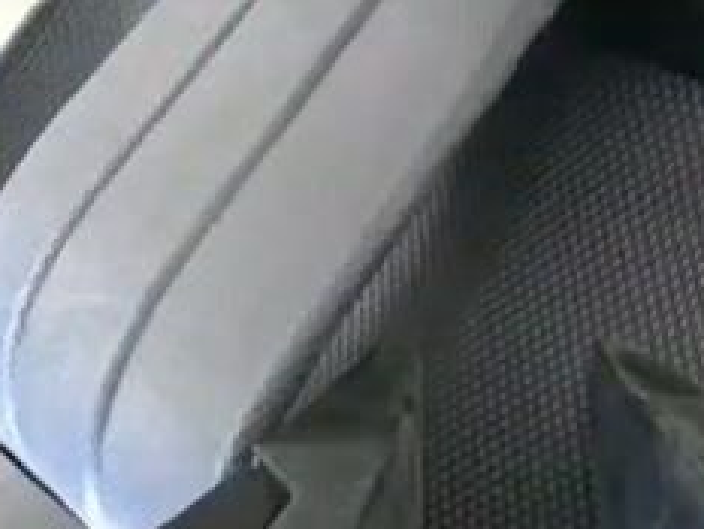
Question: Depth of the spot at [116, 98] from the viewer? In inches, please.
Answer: The depth is 4.6 in.

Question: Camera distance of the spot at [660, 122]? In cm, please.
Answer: I'd estimate 13.3 cm.

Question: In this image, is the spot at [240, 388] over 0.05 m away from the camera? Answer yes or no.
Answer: Yes

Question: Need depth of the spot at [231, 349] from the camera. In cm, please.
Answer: Looks like 9.5 cm.

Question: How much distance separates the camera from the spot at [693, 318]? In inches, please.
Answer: About 4.9 in from the camera.

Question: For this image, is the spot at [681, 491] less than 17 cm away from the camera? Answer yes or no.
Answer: Yes

